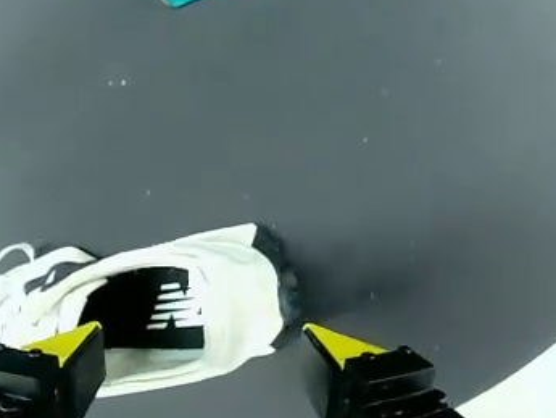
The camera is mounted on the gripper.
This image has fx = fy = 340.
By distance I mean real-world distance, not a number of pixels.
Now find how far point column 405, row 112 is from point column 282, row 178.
10.7 cm
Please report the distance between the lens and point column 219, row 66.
25.3 cm
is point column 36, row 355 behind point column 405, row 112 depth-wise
No
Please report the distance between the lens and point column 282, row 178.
24.1 cm
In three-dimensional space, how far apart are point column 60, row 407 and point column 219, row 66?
25.1 cm
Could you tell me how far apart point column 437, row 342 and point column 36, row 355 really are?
24.9 cm
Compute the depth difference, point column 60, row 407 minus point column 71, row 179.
-18.7 cm
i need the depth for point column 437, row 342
22.3 cm
